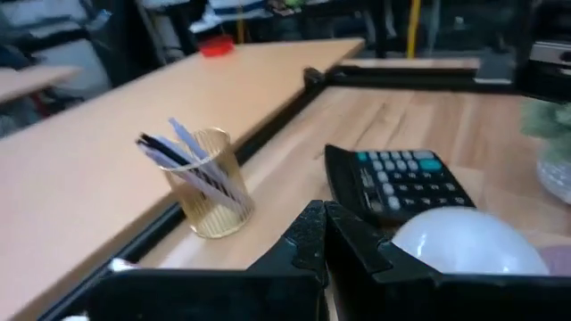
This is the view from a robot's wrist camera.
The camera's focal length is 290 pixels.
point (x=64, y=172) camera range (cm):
54.1
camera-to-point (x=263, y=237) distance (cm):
31.0
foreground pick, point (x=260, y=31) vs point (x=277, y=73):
point (x=277, y=73)
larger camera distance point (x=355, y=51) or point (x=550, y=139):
point (x=355, y=51)
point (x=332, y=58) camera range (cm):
82.0
